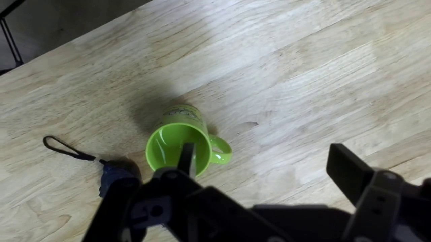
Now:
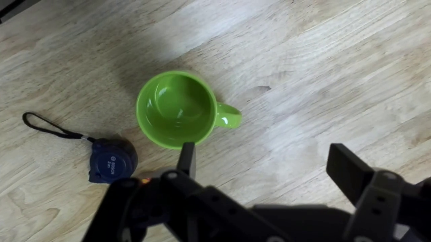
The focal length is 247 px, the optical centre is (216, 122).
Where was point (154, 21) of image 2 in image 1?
[161, 66]
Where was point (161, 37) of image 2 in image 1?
[166, 79]
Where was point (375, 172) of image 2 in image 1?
on the gripper
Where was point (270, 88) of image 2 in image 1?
[257, 123]
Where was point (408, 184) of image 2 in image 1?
on the gripper
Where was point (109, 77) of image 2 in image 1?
[120, 109]
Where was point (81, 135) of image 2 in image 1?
[94, 158]
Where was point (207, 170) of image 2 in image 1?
hidden
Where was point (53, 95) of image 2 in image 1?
[70, 122]
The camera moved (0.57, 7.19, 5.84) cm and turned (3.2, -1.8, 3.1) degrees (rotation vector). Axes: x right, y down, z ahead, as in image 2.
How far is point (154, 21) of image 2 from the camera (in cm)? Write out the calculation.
Same point in image 1: (161, 66)
Lens distortion: small
Without the rotation = (161, 66) rotated by (-3.2, 1.8, -3.1) degrees = (167, 83)
Parallax in y = 83 − 21 = 62 px
Pixels from centre = 83 − 122 = -39 px
Depth = (focal length × move down − pixels from centre × move ahead) / parallax = (247 × 7.19 − (-39) × 5.84) / 62 = (1775.93 − (-227.76)) / 62 = 2003.69 / 62 = 32.3 cm
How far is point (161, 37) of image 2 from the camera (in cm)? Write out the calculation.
Same point in image 1: (166, 79)
Lens distortion: small
Without the rotation = (166, 79) rotated by (-3.2, 1.8, -3.1) degrees = (173, 96)
Parallax in y = 96 − 37 = 59 px
Pixels from centre = 96 − 122 = -26 px
Depth = (focal length × move down − pixels from centre × move ahead) / parallax = (247 × 7.19 − (-26) × 5.84) / 59 = (1775.93 − (-151.84)) / 59 = 1927.77 / 59 = 32.7 cm
